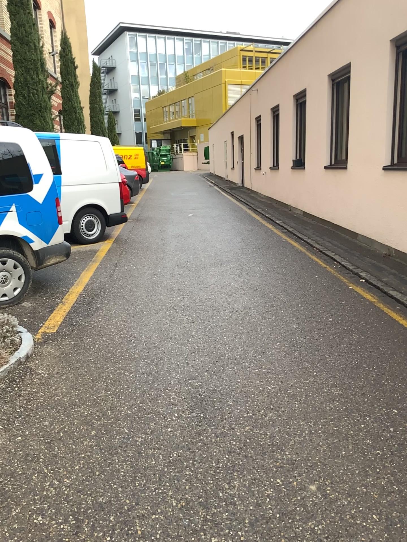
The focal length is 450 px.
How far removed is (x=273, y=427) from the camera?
8.43ft

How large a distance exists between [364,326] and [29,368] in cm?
284

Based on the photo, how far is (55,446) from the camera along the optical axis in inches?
95.6

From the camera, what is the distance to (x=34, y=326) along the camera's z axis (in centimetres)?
407

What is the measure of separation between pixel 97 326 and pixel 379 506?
2753 millimetres

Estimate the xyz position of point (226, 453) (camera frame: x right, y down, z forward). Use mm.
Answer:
(127, 988, 2361)

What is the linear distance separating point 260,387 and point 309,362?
0.55 meters

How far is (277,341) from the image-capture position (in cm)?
376

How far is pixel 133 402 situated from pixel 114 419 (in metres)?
0.20

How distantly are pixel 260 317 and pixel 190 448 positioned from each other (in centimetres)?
204

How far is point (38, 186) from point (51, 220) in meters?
0.39

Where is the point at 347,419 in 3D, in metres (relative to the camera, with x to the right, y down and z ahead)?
(0.85, 0.91, 2.65)

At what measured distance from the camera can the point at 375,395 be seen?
289 centimetres

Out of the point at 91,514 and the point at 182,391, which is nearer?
the point at 91,514

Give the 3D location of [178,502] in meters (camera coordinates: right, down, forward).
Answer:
(-0.11, 1.07, 2.04)

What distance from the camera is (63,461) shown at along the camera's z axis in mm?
2311

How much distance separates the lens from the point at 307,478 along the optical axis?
85.4 inches

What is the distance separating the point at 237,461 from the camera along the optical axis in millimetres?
2293

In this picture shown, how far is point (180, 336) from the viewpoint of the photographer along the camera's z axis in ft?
12.6
